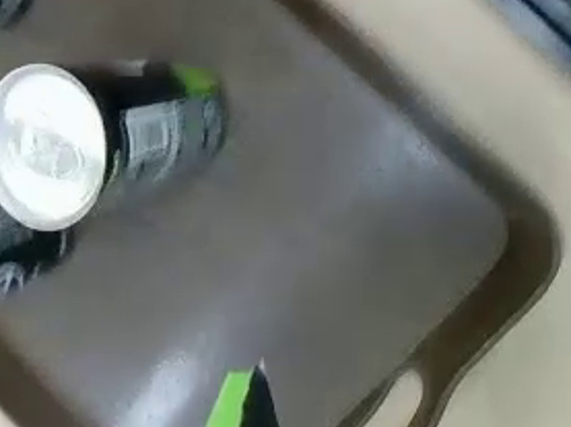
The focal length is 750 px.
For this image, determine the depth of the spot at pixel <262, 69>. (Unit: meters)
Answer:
0.339 meters
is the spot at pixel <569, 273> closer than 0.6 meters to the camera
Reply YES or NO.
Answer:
YES
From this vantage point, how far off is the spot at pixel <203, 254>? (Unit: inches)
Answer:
14.5 inches
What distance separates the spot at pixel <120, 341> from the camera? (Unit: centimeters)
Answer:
39.4 centimeters
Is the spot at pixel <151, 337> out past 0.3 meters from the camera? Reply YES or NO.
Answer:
YES
